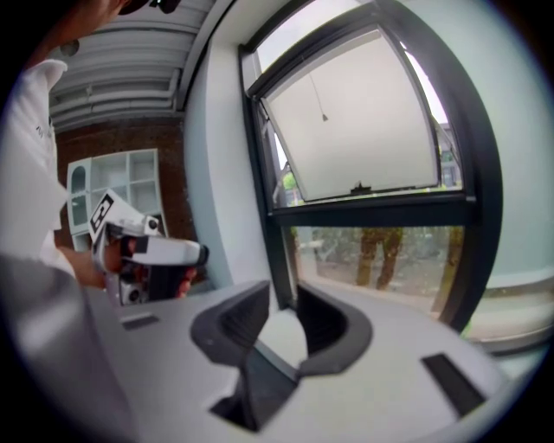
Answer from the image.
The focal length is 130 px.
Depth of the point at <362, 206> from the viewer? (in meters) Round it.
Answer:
roughly 0.39 metres
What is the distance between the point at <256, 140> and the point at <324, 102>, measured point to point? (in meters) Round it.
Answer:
roughly 0.43 metres
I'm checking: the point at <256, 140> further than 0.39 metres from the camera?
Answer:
yes
